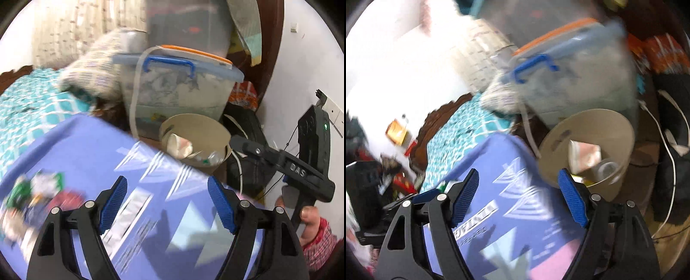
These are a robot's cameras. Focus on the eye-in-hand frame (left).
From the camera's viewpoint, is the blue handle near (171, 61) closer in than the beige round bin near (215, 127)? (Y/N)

Y.

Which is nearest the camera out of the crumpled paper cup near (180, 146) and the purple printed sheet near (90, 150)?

The purple printed sheet.

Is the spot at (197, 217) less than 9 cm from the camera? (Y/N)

N.

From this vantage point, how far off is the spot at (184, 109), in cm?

Approximately 45.9 cm.

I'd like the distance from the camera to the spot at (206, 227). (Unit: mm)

Approximately 177 mm.

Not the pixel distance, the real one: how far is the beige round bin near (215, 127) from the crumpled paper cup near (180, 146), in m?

Approximately 0.137 m.

